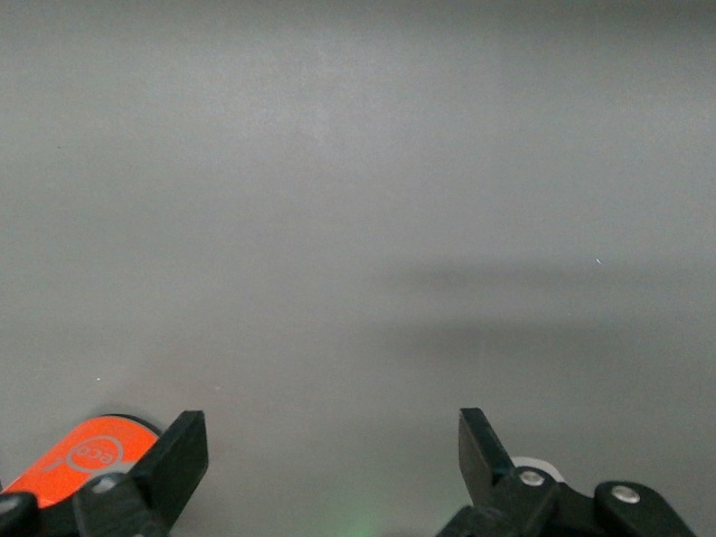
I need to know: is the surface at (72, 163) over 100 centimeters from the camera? no
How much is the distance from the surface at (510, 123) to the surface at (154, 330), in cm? 55.1
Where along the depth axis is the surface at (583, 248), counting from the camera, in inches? 21.4
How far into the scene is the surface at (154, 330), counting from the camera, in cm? 61.8
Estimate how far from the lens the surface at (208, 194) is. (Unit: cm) 56.4
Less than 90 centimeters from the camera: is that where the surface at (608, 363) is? yes
